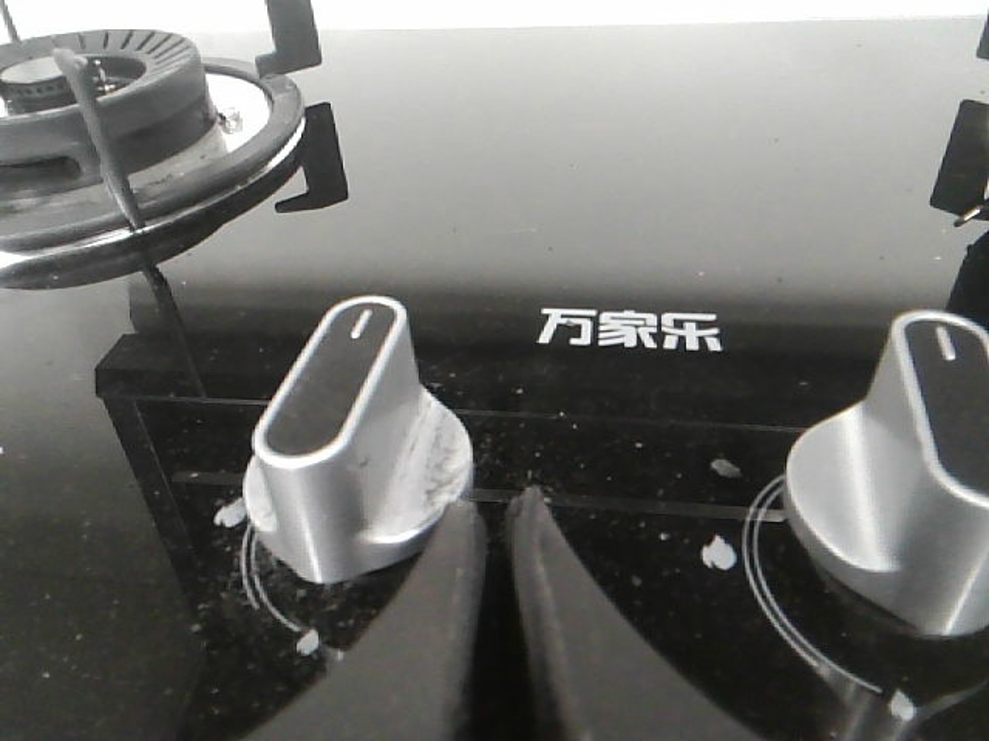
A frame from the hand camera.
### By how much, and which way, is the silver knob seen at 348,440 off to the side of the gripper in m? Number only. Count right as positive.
-0.02

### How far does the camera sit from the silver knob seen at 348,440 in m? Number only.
0.12

